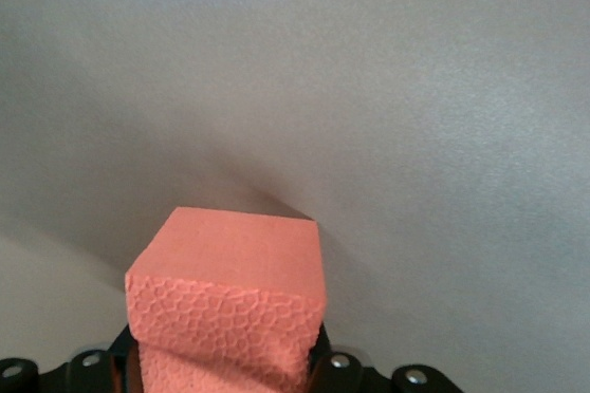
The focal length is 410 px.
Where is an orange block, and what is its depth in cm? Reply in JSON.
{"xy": [226, 299], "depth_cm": 11.6}
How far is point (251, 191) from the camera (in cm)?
17.2
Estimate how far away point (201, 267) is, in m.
0.123
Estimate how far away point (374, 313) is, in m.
0.185
